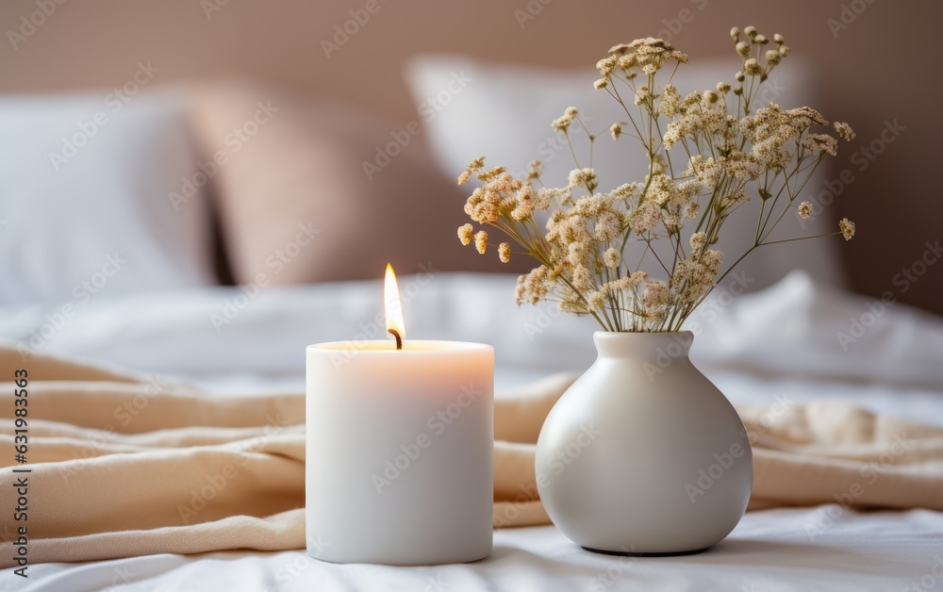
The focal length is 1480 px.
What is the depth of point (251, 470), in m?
0.922
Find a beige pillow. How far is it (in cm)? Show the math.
Position in the image: (324, 189)
Endpoints: (197, 139), (520, 269)
Span in pixels = sqrt((520 - 197)**2 + (269 - 139)**2) = 348 px
True span ~ 38.4 cm
Depth = focal length * true span / span in pixels = 1480 * 38.4 / 348 = 163.3 cm
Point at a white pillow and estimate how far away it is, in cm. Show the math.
Position in the image: (546, 93)
Endpoints: (406, 74), (836, 222)
Span in pixels = sqrt((836 - 406)**2 + (222 - 74)**2) = 455 px
True span ~ 53.7 cm
Depth = focal length * true span / span in pixels = 1480 * 53.7 / 455 = 174.7 cm
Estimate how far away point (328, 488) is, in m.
0.849
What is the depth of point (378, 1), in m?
1.916
